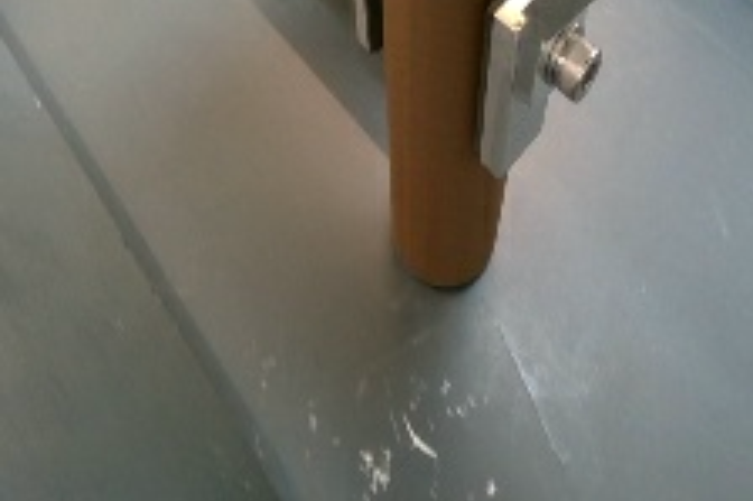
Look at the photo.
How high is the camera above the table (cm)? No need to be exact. 18 centimetres
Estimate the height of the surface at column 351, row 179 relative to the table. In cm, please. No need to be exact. 0 centimetres
